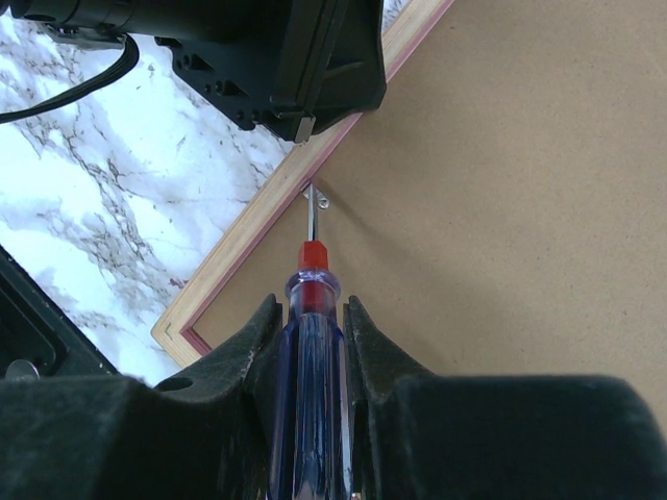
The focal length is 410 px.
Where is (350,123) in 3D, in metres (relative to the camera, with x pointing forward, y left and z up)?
(0.216, -0.007, 0.069)

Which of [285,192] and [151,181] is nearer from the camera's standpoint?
[285,192]

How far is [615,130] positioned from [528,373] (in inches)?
4.82

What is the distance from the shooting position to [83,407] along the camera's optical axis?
3.3 cm

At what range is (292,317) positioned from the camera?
12.0cm

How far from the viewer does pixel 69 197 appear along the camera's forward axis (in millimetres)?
277

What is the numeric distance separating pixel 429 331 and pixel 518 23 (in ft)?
0.523

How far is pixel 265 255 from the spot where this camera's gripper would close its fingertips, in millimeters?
91

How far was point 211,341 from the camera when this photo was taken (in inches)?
9.46

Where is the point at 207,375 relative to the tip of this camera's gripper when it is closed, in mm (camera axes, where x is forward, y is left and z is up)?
(-72, 19, -4)

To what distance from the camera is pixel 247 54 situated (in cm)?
12.0

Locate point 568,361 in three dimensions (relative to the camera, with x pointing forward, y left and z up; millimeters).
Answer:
(195, -112, -53)

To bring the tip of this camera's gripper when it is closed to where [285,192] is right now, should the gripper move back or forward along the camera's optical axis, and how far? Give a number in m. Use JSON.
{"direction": "forward", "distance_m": 0.069}

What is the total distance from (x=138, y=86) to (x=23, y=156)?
0.341 feet

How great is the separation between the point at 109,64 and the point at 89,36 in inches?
7.65

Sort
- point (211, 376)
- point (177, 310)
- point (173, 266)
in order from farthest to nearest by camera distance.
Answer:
point (173, 266)
point (177, 310)
point (211, 376)

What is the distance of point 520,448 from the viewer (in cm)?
3.1

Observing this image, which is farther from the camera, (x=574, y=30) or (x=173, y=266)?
(x=173, y=266)

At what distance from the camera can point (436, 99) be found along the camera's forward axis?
20.8 cm

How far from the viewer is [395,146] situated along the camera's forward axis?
0.213 meters

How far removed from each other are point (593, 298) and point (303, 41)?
0.173m

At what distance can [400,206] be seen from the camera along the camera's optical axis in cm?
21.3

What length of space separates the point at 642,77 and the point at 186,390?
0.229 metres

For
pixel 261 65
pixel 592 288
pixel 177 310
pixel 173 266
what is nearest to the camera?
pixel 261 65

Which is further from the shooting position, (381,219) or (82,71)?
(82,71)

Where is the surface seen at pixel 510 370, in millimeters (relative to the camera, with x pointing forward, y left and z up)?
(202, -86, -58)

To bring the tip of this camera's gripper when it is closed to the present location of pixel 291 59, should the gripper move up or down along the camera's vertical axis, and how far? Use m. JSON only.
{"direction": "up", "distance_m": 0.074}
